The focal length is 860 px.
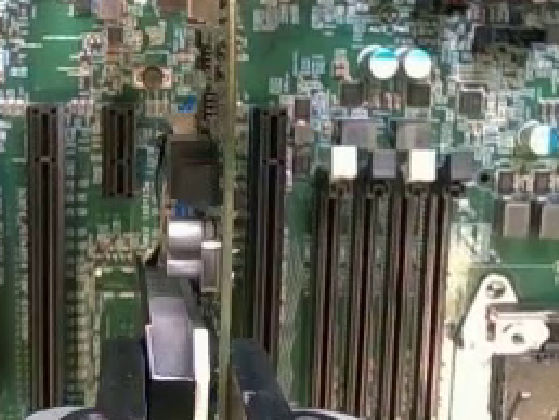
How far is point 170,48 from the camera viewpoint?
23.1 centimetres

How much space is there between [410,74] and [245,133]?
0.047 m

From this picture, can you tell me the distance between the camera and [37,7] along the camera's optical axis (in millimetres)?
223

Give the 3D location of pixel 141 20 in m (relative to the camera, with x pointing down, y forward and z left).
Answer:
(-0.052, 0.228, 0.037)

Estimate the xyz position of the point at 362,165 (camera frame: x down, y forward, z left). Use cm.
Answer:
(-1.2, 23.6, -2.2)

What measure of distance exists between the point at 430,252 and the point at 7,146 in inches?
4.78

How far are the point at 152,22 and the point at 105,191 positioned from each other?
4.8 cm

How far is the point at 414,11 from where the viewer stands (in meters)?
0.240

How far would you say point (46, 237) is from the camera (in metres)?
0.232

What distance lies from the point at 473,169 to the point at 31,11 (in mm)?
126

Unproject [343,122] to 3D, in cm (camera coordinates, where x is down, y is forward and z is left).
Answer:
(-2.5, 24.2, -1.7)

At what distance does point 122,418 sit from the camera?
0.119 metres

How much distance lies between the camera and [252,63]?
0.236m

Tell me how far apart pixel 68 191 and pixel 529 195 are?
0.427 ft

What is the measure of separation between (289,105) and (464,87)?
0.049 m

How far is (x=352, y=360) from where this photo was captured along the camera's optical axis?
0.256 meters

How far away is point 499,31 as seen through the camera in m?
0.236

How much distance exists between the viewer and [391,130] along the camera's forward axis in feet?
0.808

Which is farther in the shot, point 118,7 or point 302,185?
point 302,185
